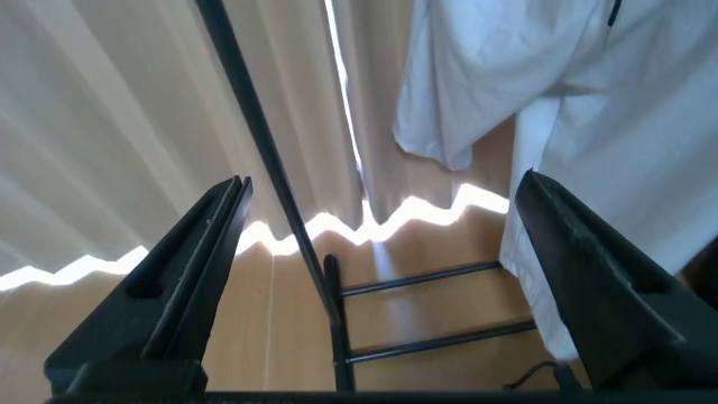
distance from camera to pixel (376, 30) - 60.0 cm
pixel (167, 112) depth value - 69.2 cm
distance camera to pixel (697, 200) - 32.4 cm
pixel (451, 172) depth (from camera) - 86.2 cm
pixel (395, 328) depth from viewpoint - 79.1 cm
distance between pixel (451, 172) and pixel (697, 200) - 54.7 cm
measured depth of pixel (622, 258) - 10.5 cm
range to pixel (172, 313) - 9.3 cm
